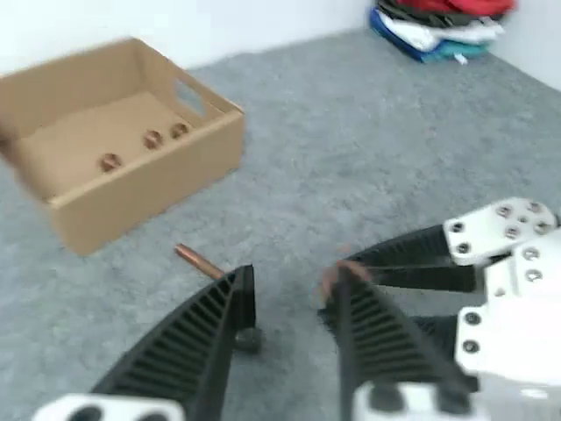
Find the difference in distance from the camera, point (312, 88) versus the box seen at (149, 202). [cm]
19.5

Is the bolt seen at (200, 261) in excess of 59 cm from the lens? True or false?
False.

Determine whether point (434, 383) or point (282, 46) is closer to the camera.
point (434, 383)

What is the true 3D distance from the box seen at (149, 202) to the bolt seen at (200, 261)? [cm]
7.3

